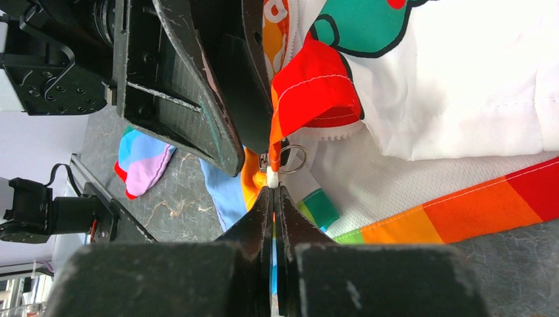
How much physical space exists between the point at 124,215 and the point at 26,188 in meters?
0.146

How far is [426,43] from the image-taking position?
0.142 m

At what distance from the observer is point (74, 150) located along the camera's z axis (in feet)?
2.346

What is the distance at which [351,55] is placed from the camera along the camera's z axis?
6.21 inches

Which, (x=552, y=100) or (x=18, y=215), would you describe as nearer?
(x=552, y=100)

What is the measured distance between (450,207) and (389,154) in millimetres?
38

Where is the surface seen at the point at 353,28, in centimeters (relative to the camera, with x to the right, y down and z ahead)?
(4.2, -7.3, 15.8)

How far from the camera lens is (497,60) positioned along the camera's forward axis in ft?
0.400

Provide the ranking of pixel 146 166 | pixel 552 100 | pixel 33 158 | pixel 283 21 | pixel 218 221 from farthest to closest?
pixel 33 158, pixel 146 166, pixel 218 221, pixel 283 21, pixel 552 100

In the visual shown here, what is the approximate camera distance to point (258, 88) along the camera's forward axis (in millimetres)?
164

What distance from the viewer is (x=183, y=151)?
0.333 meters

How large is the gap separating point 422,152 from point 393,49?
0.184ft

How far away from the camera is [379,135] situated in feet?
0.493

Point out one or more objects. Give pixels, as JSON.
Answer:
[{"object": "metal pull ring", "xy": [294, 159]}]

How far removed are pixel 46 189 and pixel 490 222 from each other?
57.4cm

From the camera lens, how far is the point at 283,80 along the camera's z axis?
0.125m

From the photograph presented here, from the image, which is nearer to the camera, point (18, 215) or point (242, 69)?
point (242, 69)

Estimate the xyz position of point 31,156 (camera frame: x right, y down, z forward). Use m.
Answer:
(-0.579, -0.008, 0.663)
